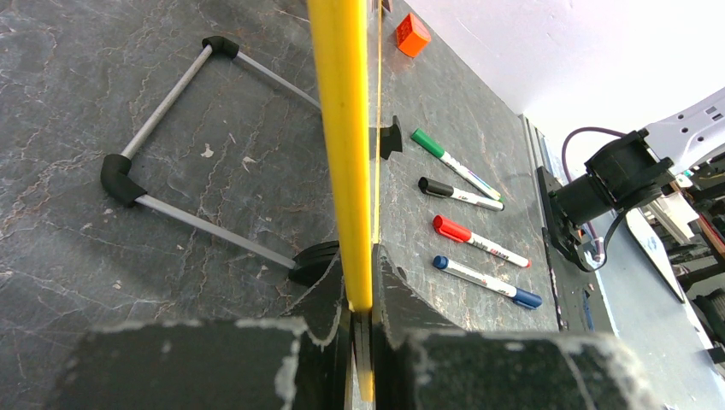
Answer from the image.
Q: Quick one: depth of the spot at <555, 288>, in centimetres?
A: Depth: 42.0 cm.
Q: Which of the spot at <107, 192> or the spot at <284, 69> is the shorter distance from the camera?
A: The spot at <107, 192> is in front.
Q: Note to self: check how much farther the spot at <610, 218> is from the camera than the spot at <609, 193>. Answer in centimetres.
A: Something like 23.7 cm.
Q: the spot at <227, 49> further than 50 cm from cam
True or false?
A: False.
